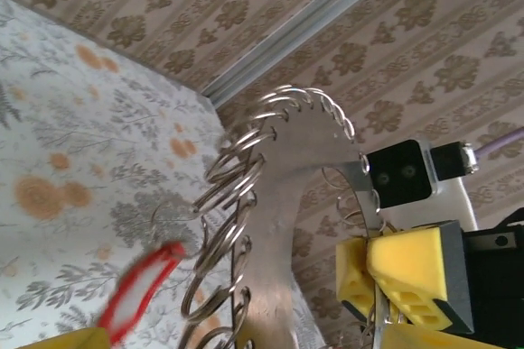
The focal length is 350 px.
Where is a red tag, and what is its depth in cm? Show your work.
Position in the image: (127, 306)
Edges: (122, 277), (151, 297)
Apparent span = sqrt((151 - 122)**2 + (297 - 277)**2) = 35 px
Actual span ~ 3.7 cm
Depth = focal length * actual span / apparent span = 350 * 3.7 / 35 = 37.0 cm
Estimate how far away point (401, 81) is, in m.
0.66
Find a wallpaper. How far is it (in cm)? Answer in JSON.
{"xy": [428, 67], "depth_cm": 64.2}
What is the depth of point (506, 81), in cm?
58.9
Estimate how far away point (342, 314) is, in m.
0.71
